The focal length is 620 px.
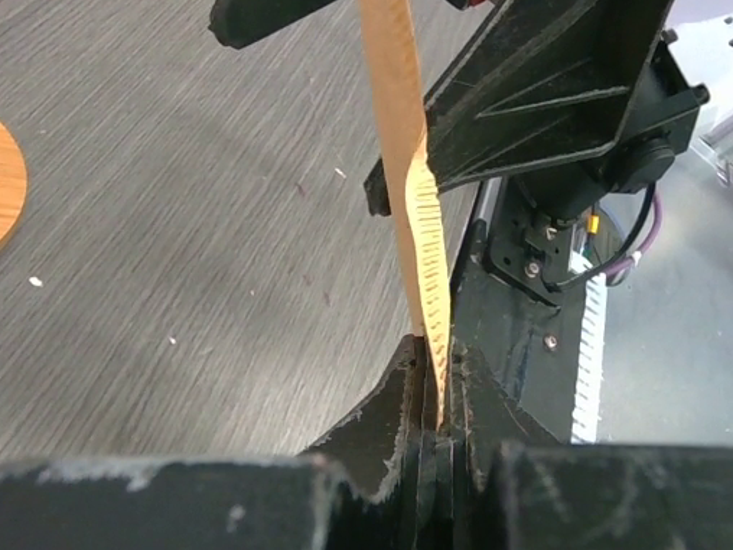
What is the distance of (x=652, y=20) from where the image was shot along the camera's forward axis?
0.155 meters

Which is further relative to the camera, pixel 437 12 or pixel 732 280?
pixel 732 280

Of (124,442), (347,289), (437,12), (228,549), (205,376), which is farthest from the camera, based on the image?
(437,12)

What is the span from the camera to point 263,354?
0.329 metres

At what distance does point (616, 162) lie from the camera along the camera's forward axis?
0.397 meters

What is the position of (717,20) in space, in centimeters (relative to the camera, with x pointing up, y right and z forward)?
(16.4, 22.6, 37.2)

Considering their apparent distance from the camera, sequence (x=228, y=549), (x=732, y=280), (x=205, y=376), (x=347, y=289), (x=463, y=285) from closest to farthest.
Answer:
(x=228, y=549) < (x=205, y=376) < (x=347, y=289) < (x=463, y=285) < (x=732, y=280)

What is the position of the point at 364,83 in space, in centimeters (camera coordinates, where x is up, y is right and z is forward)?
(14.2, 0.0, 46.4)

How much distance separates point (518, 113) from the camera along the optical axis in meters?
0.169

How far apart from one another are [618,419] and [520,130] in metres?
0.315

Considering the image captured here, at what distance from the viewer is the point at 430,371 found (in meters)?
0.114

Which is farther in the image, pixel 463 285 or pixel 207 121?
pixel 463 285

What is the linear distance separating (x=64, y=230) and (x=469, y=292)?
0.776ft

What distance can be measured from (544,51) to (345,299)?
22.6 centimetres

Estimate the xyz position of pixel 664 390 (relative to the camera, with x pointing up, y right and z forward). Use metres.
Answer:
(-0.092, 0.237, 0.467)

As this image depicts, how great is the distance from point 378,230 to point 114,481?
373mm

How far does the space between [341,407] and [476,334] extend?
0.113 m

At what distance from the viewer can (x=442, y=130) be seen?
0.161 meters

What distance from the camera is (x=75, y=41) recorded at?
364 mm

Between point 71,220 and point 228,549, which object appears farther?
point 71,220

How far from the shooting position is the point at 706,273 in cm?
58.4

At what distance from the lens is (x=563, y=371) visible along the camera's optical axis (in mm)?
421

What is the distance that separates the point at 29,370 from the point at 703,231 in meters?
0.607
